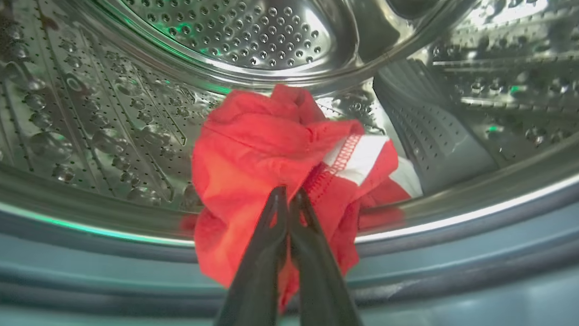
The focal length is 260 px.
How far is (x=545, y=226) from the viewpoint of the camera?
116 mm

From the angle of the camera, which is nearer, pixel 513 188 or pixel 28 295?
pixel 28 295

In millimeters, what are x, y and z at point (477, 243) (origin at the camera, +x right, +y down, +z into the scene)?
(94, 40, 129)

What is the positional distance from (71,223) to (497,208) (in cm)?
20.2

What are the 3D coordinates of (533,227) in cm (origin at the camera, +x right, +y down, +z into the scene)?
(11.5, 3.1, 11.9)

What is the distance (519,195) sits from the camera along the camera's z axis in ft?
0.411

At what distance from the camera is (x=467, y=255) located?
12.9 cm

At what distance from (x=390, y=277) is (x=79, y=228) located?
0.150 m

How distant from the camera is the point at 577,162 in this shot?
0.376ft

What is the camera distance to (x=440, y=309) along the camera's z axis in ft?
0.399

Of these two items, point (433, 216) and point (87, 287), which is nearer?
point (87, 287)

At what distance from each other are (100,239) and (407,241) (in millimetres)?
151

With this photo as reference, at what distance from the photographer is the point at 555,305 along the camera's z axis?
0.103 m

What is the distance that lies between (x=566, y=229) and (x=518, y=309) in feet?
0.136

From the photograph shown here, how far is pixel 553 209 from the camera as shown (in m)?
0.115

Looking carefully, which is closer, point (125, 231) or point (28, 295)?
point (28, 295)

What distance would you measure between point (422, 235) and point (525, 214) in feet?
0.156

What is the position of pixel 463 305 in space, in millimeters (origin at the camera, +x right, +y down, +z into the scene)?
(80, 66, 119)

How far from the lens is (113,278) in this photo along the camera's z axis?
0.364 feet

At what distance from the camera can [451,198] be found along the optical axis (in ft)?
0.495
